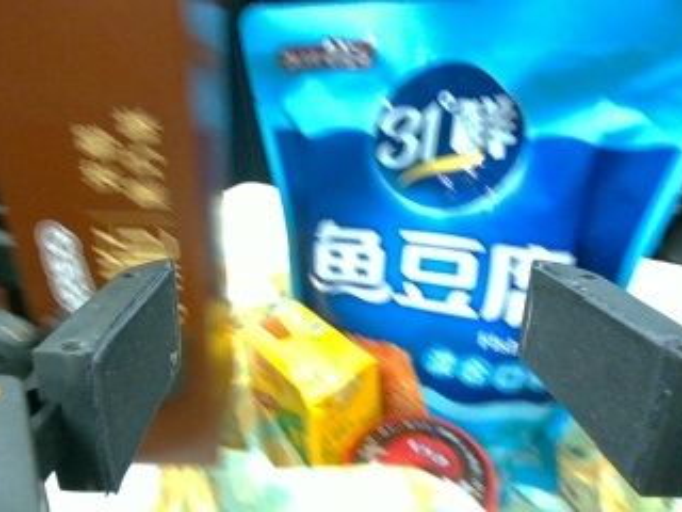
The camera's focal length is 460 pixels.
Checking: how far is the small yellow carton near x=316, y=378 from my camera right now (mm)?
Roughly 210 mm.
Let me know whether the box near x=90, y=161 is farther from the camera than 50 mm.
Yes.
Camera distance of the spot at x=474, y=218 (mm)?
Roughly 208 mm.
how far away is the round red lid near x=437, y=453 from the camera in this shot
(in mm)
Roughly 211 mm.
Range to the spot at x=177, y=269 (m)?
Roughly 0.129 m.
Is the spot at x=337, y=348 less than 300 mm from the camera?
Yes.
